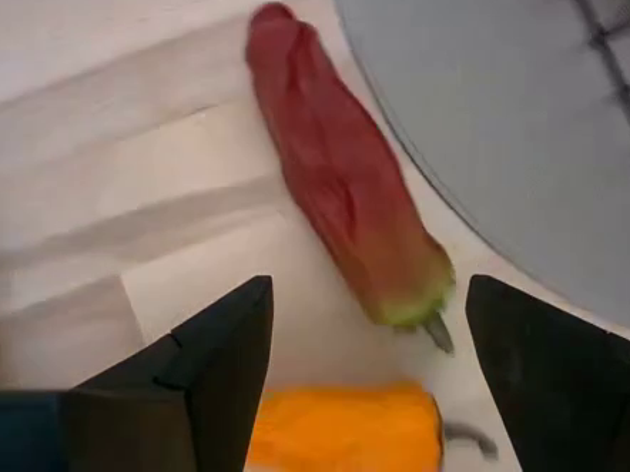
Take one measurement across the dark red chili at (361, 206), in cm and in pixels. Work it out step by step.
Actual size ~ 14.0 cm
Opposite edges: (251, 18), (446, 352)
Apparent size = sqrt((446 - 251)**2 + (352 - 18)**2) = 387 px
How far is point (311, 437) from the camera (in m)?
0.147
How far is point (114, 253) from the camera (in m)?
0.162
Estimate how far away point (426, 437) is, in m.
0.149
